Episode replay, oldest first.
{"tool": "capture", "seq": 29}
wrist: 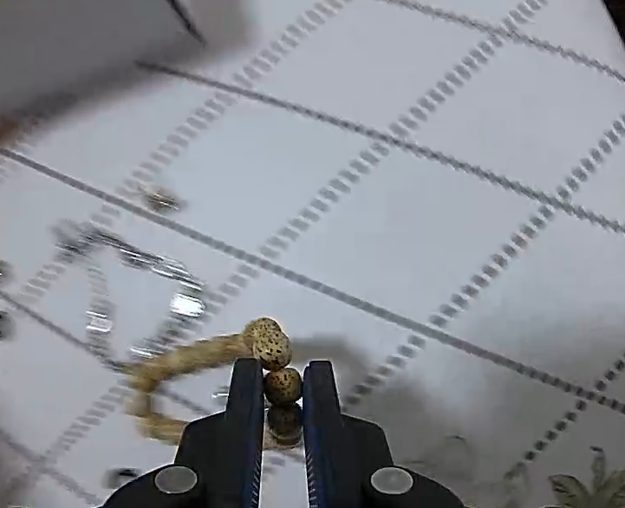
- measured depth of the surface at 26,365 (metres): 0.197
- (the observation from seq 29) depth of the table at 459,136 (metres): 0.182
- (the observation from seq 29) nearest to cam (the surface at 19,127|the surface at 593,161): surface at 593,161
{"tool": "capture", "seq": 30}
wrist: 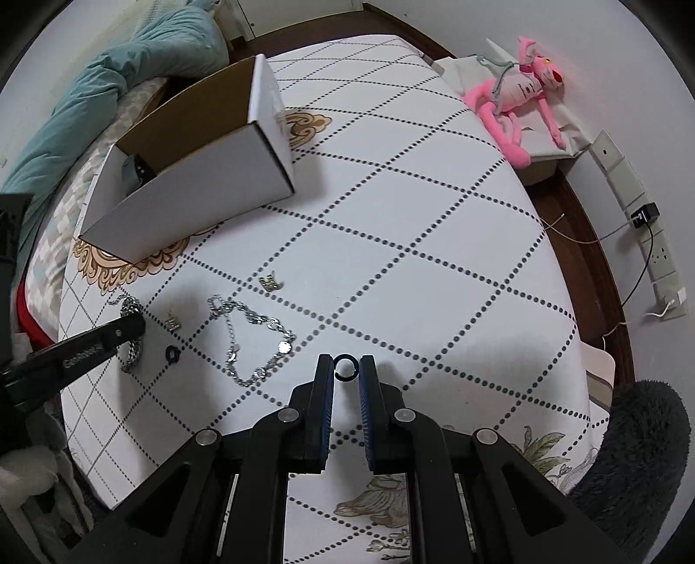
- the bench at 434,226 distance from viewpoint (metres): 0.159
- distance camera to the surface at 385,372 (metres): 0.143
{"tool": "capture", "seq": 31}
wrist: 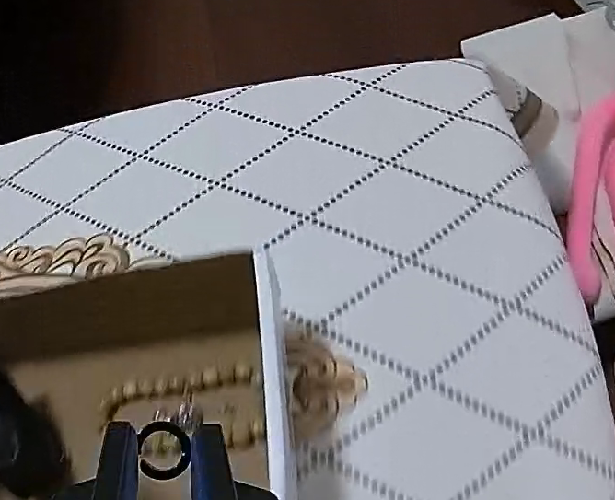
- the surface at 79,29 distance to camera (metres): 1.212
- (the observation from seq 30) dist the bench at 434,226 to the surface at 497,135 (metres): 0.457
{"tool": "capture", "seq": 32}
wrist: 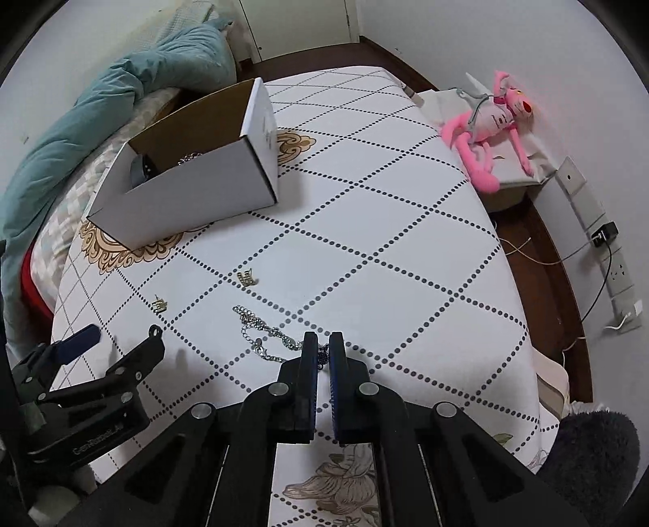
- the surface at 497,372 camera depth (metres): 0.121
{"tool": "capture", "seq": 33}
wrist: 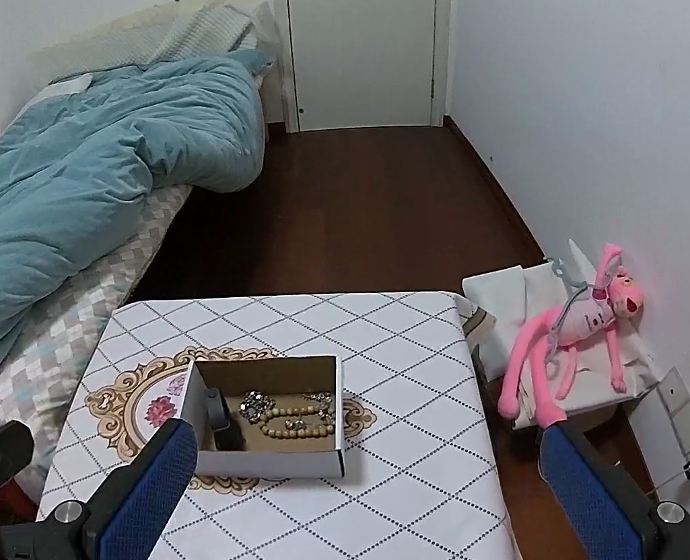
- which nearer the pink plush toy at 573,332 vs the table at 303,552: table
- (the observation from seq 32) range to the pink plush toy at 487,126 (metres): 0.477
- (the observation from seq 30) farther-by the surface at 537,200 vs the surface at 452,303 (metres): 0.443
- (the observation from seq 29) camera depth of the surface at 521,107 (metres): 0.180
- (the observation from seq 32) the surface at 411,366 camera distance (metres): 0.136
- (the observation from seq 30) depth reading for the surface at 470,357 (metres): 0.136
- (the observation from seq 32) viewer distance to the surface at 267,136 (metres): 0.187
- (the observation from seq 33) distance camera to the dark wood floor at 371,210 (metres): 1.670
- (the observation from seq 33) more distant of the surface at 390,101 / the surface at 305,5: surface at 390,101
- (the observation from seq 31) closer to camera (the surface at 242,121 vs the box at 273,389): box at 273,389
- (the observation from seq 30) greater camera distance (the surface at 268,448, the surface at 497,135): surface at 497,135
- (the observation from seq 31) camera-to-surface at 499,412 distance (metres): 0.266
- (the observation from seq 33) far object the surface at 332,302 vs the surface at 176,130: surface at 176,130
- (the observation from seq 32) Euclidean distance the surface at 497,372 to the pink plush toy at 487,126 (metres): 0.674
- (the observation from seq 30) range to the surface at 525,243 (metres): 0.144
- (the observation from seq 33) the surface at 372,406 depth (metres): 0.494
